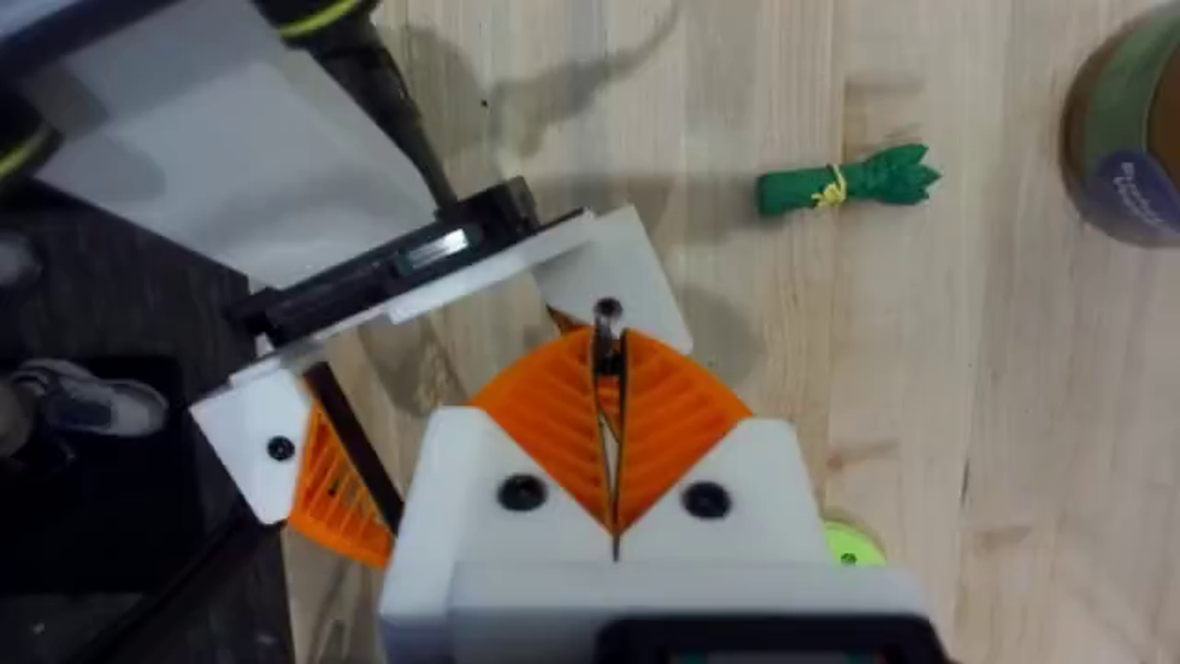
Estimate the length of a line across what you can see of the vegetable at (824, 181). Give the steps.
True span ≈ 9.8 cm
Endpoints: (756, 188), (936, 171)
Span in pixels = sqrt((936 - 756)^2 + (188 - 171)^2) = 181 px
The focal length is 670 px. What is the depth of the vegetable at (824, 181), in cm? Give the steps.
Depth = focal length * true span / span in pixels = 670 * 9.8 / 181 = 36.3 cm
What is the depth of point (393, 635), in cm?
9.9
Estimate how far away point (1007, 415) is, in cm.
42.9
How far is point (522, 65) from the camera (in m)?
0.387
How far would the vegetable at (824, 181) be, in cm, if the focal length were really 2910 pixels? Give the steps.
Depth = focal length * true span / span in pixels = 2910 * 9.8 / 181 = 157.6 cm
